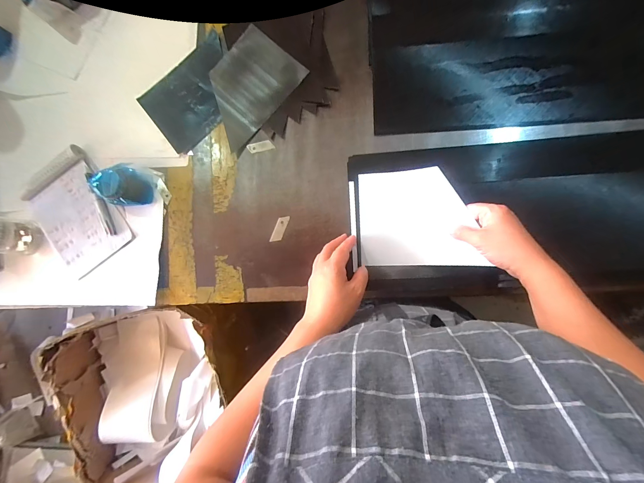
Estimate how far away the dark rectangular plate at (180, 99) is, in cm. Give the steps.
Opposite edges: (142, 108), (219, 36)
Actual size ≈ 19.6 cm
Size in pixels = √((219 − 142)² + (108 − 36)²) = 105 px
Focal length ≈ 280 px
Depth = focal length × actual size ÷ size in pixels = 280 × 19.6 ÷ 105 = 52.3 cm
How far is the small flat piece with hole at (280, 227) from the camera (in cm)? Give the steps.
Opposite edges: (285, 216), (274, 242)
Actual size ≈ 4.7 cm
Size in pixels = √((285 − 274)² + (242 − 216)²) = 28 px
Depth = focal length × actual size ÷ size in pixels = 280 × 4.7 ÷ 28 = 47.0 cm
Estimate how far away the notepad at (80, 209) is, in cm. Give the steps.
Opposite edges: (47, 164), (107, 259)
Actual size ≈ 21.4 cm
Size in pixels = √((107 − 47)² + (259 − 164)²) = 112 px
Depth = focal length × actual size ÷ size in pixels = 280 × 21.4 ÷ 112 = 53.5 cm
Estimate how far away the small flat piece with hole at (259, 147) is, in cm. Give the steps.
Opposite edges: (247, 149), (273, 143)
Actual size ≈ 4.7 cm
Size in pixels = √((273 − 247)² + (149 − 143)²) = 27 px
Depth = focal length × actual size ÷ size in pixels = 280 × 4.7 ÷ 27 = 48.7 cm
